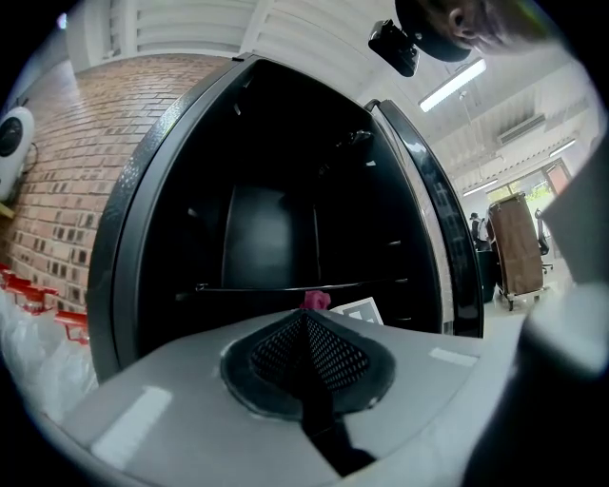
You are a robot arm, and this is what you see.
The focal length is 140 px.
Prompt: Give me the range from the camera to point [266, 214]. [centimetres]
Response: Around 42 centimetres.

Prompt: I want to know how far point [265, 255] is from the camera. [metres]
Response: Around 0.39 metres.

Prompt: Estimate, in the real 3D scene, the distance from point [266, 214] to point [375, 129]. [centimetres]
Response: Around 38 centimetres.

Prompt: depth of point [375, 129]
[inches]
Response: Around 11 inches.

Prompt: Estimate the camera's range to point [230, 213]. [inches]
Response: Around 14 inches.

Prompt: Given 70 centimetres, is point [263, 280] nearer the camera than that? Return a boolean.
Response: True

